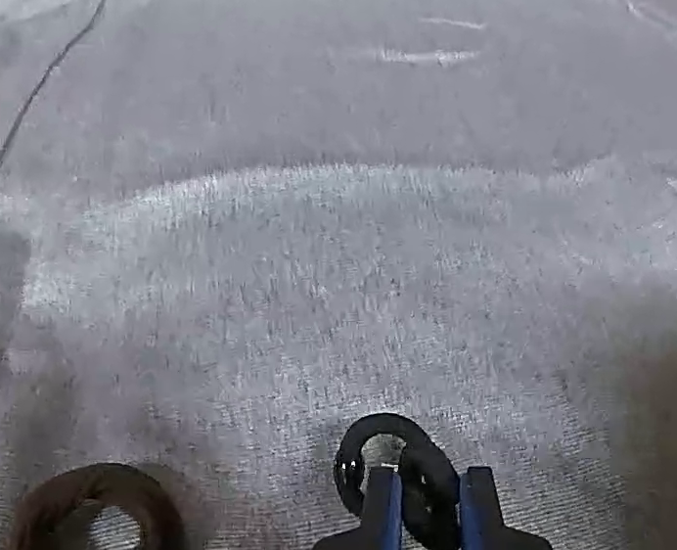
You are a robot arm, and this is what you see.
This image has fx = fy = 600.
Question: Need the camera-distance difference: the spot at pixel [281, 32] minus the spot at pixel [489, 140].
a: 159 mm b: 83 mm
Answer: b

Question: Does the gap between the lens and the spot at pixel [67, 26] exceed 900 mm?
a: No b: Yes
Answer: a

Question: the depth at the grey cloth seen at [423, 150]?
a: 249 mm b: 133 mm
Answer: a

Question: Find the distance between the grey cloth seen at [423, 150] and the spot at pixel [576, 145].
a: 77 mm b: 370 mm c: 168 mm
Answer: a

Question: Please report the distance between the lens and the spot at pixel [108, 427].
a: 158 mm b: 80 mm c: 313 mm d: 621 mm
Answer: a

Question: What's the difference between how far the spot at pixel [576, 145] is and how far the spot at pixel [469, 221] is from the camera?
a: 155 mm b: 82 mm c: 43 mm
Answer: c

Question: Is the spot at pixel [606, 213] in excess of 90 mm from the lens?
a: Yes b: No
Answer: a

